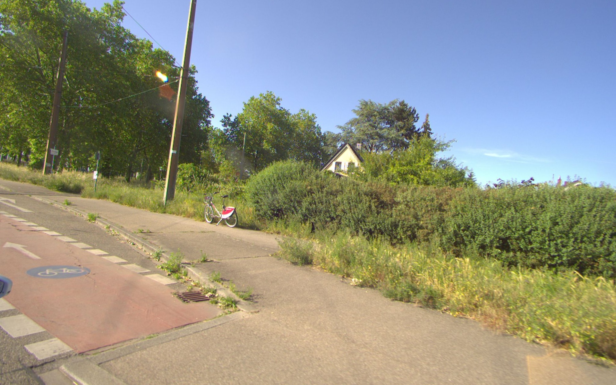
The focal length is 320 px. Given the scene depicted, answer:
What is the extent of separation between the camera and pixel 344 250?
20.5 feet

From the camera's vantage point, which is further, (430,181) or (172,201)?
(172,201)

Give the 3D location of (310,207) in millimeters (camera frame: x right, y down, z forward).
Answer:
(34, 205, 10432)

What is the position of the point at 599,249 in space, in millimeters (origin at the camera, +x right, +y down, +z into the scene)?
(5997, 955, 6544)

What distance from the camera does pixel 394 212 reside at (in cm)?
921

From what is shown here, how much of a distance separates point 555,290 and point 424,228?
163 inches

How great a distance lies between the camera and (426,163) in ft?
45.5

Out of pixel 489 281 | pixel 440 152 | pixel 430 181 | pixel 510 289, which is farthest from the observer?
pixel 440 152

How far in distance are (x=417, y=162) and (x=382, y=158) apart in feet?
5.32

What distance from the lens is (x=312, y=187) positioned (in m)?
10.6

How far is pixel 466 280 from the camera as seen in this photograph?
4.76 m

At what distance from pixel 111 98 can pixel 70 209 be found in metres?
19.4

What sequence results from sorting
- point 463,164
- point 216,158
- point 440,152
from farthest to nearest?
point 216,158
point 463,164
point 440,152

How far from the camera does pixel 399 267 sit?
17.3 ft

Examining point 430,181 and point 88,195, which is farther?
point 88,195

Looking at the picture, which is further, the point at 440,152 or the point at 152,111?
the point at 152,111

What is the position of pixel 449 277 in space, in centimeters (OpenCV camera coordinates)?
(229, 119, 515)

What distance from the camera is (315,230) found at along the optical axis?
31.5 feet

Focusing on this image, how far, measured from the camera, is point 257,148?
49.4m

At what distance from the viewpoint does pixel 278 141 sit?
2063 inches

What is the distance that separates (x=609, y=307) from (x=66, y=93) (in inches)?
1411

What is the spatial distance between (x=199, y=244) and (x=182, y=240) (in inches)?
27.4

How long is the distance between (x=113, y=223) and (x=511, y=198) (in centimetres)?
1085
